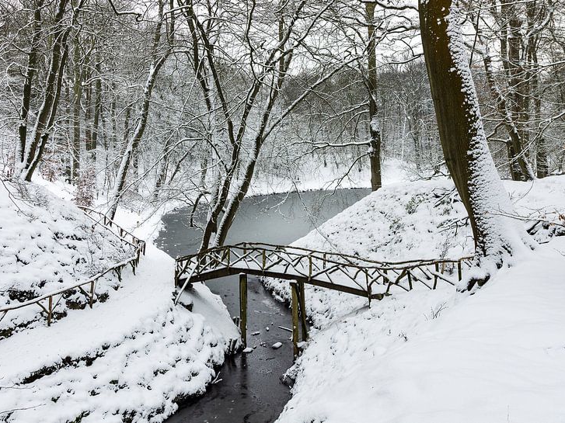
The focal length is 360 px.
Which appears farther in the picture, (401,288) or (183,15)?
(401,288)

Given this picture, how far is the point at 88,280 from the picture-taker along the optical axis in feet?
31.9

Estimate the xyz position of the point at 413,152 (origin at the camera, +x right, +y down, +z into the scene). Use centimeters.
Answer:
(1226, -551, 3347)

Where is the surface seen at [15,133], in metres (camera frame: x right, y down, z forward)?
(-13.03, -3.80, 17.12)

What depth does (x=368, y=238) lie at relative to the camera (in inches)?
592

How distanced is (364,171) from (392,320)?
38234mm

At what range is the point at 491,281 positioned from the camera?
221 inches

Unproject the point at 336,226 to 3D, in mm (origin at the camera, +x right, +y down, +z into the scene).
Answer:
(2529, 701, 16866)

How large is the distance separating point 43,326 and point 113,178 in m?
19.9

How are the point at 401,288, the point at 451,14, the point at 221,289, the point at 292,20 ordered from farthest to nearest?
the point at 221,289 > the point at 401,288 > the point at 292,20 > the point at 451,14

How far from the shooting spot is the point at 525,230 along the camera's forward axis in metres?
6.05

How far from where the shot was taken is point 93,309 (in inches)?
389

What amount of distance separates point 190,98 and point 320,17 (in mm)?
5048

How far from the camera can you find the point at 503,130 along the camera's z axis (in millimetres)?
18625

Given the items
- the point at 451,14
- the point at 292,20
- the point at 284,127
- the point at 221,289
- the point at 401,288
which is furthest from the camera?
the point at 221,289

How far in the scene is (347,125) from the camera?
46.8 feet

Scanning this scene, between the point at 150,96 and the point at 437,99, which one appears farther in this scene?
the point at 150,96

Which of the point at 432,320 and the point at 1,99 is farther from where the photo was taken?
the point at 1,99

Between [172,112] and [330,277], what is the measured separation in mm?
7464

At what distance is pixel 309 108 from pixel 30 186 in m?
9.83

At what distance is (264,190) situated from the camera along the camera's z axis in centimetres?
3650

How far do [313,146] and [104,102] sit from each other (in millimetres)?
14383

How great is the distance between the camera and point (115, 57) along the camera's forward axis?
1211cm
